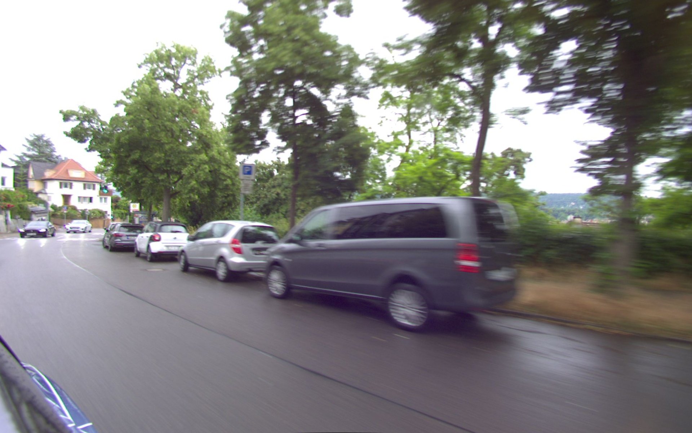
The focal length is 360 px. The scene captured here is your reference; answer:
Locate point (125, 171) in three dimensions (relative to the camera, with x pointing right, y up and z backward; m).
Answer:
(-13.92, 2.75, -23.25)

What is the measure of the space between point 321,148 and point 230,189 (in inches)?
621

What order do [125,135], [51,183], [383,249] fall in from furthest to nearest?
[51,183] → [125,135] → [383,249]

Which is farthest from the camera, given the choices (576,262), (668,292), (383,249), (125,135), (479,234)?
(125,135)

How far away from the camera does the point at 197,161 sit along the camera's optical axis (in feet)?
69.6

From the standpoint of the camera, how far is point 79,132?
20825mm

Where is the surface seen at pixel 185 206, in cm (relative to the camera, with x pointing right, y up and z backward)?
(-1485, 79, -3433)

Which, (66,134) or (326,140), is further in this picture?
(66,134)

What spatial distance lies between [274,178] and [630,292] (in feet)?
80.0

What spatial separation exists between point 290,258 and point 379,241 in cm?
228

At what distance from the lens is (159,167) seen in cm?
2182

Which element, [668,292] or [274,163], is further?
[274,163]

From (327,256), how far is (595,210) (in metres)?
18.1

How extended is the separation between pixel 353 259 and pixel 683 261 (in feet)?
25.9

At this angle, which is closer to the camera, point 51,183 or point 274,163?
point 274,163

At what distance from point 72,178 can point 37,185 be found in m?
10.6

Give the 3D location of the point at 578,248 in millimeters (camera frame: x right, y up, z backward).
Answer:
(6242, -857, -9448)

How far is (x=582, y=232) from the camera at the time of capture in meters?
9.53

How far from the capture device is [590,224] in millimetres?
9633

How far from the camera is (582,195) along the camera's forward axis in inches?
736

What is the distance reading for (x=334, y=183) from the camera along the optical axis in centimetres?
1074

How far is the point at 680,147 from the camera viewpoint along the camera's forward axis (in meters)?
12.0

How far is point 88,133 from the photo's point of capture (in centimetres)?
2103
